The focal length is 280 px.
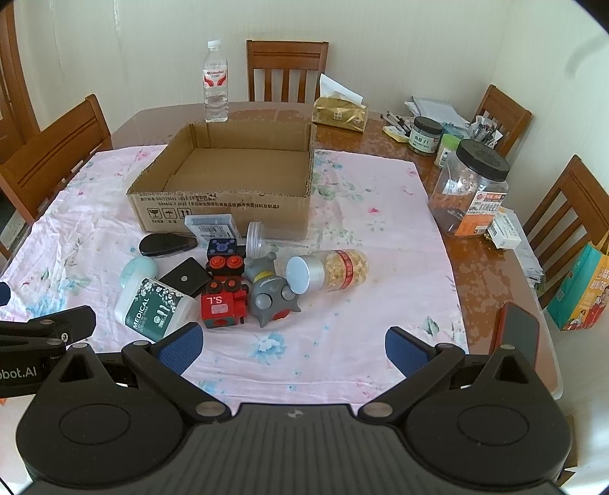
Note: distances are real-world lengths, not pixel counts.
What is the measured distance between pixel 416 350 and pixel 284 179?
1.341 feet

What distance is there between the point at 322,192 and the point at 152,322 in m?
0.333

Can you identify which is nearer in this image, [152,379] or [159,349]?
[152,379]

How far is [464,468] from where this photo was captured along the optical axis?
3.3 cm

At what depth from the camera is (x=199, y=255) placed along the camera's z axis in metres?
0.371

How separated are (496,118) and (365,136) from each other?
1.020 meters

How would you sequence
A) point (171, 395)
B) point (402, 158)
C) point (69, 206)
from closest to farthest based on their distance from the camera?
point (171, 395) → point (69, 206) → point (402, 158)

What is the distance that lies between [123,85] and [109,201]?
4.374 feet

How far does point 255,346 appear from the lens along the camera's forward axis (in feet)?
0.965

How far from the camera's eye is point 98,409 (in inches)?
1.82

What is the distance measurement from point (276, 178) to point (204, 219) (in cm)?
20.0

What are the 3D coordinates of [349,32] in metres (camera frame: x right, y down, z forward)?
(0.261, -1.092, 1.001)

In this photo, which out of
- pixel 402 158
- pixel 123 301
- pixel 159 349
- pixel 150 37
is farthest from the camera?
pixel 150 37

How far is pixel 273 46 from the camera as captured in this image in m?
1.045

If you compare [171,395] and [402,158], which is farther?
[402,158]

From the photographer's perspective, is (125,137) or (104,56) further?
(104,56)

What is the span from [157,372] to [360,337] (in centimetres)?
26.7

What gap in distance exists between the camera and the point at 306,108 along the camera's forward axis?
2.376 feet

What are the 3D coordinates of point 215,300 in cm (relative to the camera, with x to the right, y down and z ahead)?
(-8.5, 4.1, 29.6)

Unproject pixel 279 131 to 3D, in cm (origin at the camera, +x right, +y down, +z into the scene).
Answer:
(-2.8, -24.9, 50.4)

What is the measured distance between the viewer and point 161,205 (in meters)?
0.347

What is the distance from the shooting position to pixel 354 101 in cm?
57.3

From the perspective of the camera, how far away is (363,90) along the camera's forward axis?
1.244 m
